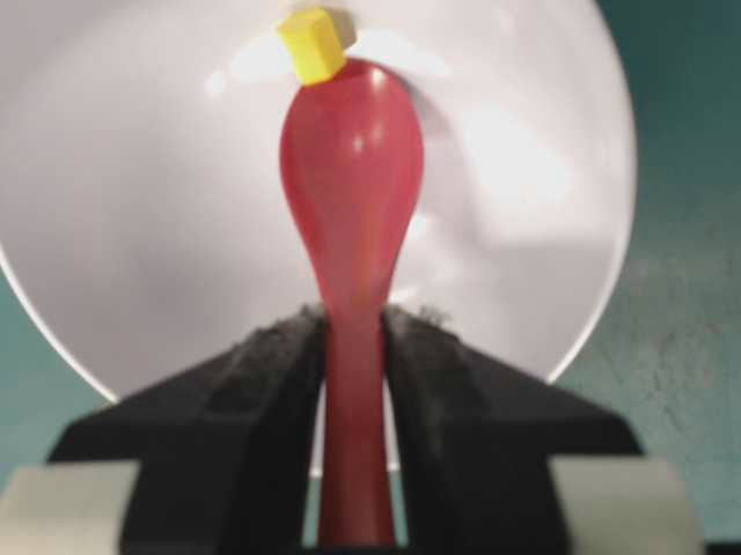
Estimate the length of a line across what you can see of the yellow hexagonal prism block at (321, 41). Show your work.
Real size ≈ 1.4 cm
Edges: (288, 53), (340, 36)
Apparent size = √((340 − 288)² + (53 − 36)²) = 55 px
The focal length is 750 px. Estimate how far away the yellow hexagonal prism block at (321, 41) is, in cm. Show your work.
Depth = focal length × real size / apparent size = 750 × 1.4 / 55 = 19.1 cm
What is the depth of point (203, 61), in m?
0.207
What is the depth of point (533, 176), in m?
0.197
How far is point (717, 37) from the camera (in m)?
0.200
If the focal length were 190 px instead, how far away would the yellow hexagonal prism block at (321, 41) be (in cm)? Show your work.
Depth = focal length × real size / apparent size = 190 × 1.4 / 55 = 4.8 cm
